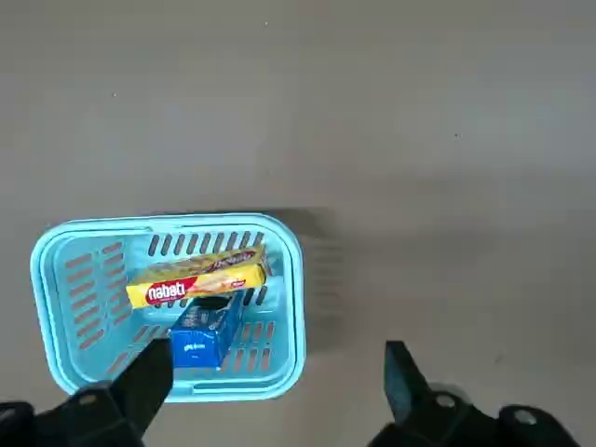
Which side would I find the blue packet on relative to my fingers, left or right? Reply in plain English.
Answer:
Should be left.
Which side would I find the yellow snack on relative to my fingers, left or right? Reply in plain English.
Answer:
Should be left.
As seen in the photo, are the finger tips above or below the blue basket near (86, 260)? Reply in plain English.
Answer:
In the photo, the finger tips are below the blue basket near (86, 260).
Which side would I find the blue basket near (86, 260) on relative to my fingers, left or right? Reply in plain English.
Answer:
Should be left.
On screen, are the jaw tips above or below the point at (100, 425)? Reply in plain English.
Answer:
In the image, the jaw tips are above the point at (100, 425).
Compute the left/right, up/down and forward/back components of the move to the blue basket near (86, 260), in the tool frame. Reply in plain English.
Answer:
It's 293 mm left, 36 mm down and 334 mm forward.
